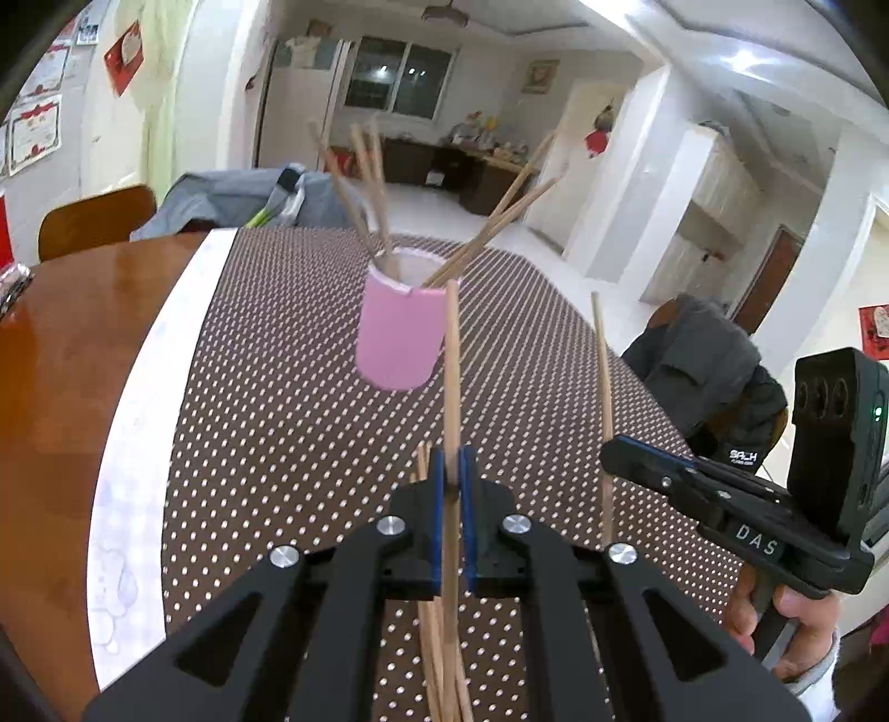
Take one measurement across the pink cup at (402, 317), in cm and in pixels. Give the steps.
Real span ≈ 12.9 cm
Edge pixels: (392, 390), (413, 248)
Span in pixels = √((413 − 392)² + (390 − 248)²) = 144 px
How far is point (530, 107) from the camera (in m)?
3.047
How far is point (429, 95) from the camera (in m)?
3.258
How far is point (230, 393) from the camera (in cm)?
25.6
